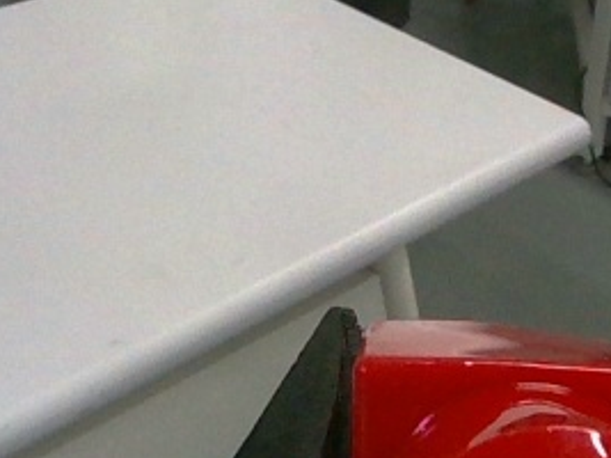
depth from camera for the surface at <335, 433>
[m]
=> 0.084 meters
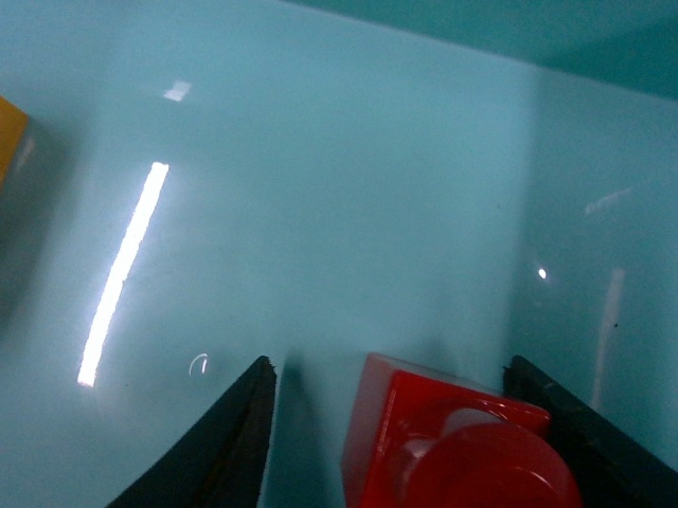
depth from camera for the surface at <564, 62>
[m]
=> 0.121 meters
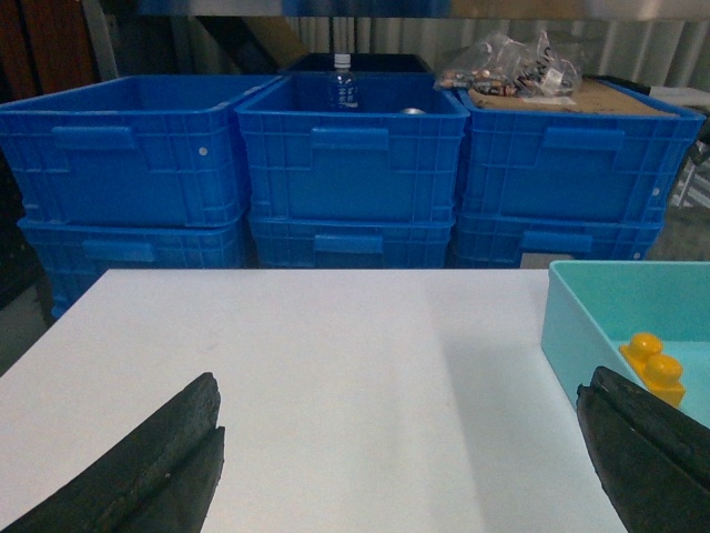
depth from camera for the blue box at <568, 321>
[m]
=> 0.418 meters
